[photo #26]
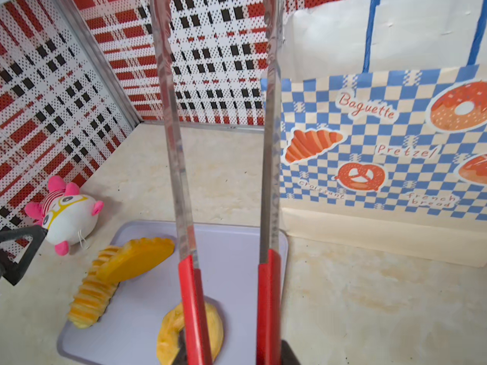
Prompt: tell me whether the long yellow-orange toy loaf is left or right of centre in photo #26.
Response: left

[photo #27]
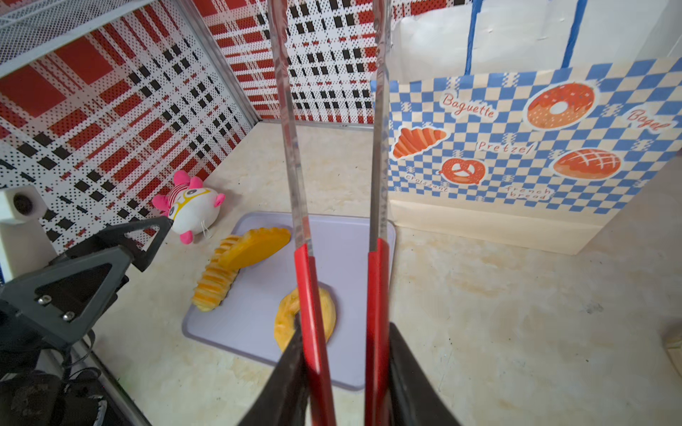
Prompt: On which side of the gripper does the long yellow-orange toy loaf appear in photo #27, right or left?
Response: left

